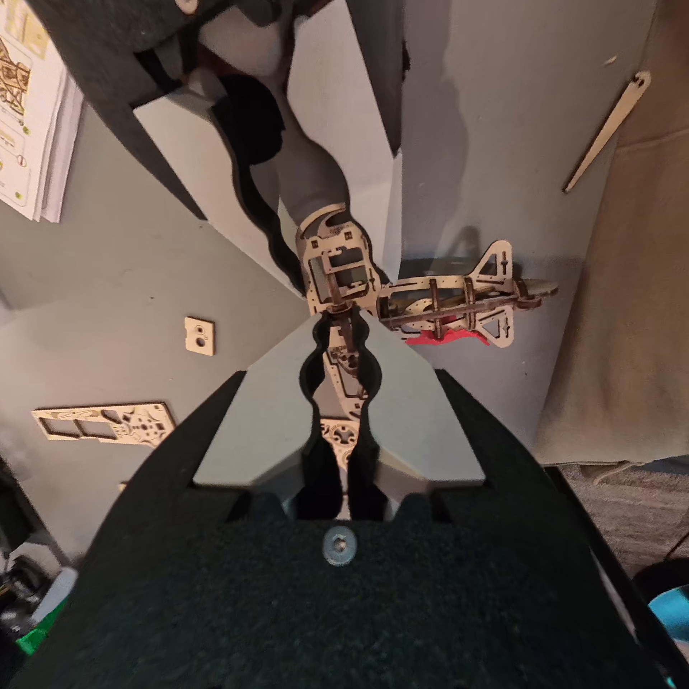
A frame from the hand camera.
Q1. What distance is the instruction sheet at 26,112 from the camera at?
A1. 0.175m

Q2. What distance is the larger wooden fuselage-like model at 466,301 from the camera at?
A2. 0.154m

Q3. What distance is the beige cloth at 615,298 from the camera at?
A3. 0.186m

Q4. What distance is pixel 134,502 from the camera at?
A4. 0.060m

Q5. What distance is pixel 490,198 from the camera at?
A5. 0.166m

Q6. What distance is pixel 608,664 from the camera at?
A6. 0.039m

